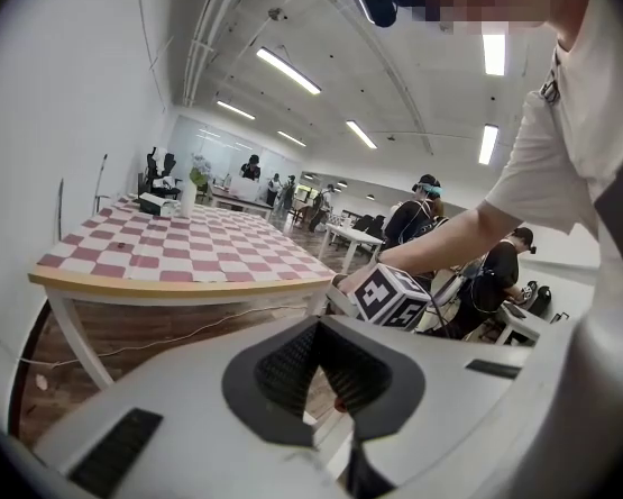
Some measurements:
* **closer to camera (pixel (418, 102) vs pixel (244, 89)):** pixel (418, 102)
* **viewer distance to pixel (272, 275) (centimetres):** 56
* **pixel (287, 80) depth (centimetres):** 268
